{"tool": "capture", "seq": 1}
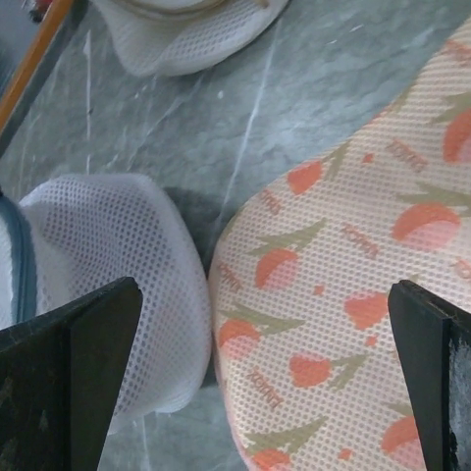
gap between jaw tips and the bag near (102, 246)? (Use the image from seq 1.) 13 centimetres
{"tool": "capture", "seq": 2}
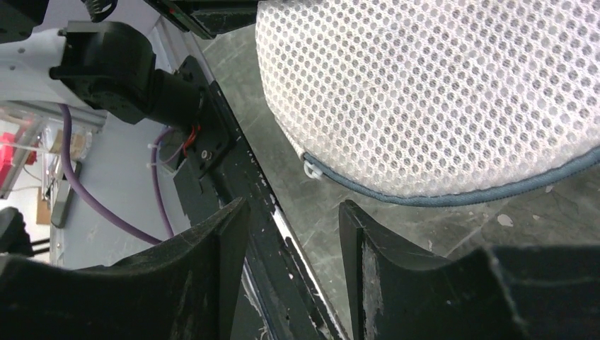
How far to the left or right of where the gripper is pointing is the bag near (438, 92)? 5 centimetres right
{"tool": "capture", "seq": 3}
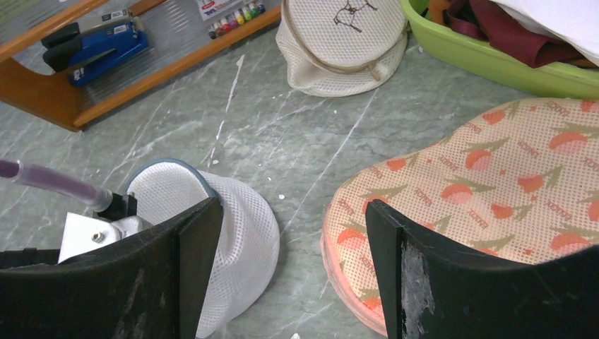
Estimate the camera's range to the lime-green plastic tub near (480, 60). 33 centimetres
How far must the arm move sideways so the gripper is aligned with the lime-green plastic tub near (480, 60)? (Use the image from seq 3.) 19 centimetres right
